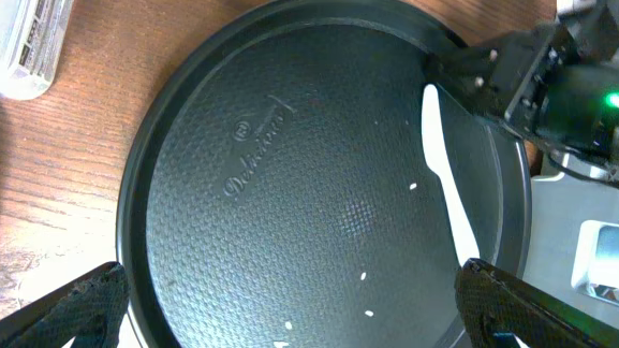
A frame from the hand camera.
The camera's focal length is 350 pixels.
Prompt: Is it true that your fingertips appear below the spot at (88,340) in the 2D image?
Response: no

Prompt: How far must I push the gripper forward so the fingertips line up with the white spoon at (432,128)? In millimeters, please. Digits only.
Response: 218

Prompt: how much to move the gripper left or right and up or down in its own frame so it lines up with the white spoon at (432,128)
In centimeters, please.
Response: right: 12.4, then down: 4.2

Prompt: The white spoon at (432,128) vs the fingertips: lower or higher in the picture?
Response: higher

